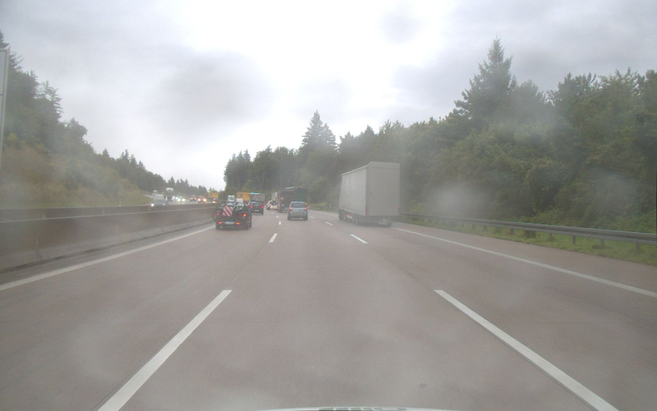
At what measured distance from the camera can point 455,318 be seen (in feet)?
24.6

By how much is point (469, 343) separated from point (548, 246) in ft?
52.2

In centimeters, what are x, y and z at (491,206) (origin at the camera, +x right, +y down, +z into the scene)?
(1168, 29, 4082)

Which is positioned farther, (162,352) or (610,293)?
(610,293)

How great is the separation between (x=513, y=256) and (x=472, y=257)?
4.44 feet

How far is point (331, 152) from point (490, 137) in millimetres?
14449

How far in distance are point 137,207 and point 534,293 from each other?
85.0ft

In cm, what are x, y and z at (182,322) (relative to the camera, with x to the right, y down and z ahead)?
(-198, 150, 726)

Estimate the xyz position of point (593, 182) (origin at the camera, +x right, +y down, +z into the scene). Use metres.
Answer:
(12.94, -0.93, 27.59)

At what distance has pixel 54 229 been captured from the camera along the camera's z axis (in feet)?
46.6

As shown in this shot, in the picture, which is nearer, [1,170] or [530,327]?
[530,327]

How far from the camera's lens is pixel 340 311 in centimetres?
804

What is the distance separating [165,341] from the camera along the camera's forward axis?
6.24 meters

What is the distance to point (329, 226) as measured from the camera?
36578 mm

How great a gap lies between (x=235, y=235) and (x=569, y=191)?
17910mm

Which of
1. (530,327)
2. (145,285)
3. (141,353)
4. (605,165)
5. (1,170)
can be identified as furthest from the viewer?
(605,165)

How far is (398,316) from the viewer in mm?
7592

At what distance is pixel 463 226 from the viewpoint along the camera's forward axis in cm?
3479

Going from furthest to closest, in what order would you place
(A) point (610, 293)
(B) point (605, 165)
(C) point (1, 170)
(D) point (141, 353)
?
(B) point (605, 165) > (C) point (1, 170) > (A) point (610, 293) > (D) point (141, 353)

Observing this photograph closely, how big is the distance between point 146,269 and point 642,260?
1345 centimetres

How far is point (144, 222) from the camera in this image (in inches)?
893

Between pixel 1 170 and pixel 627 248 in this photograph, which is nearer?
pixel 1 170

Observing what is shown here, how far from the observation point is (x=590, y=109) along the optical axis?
98.6 ft
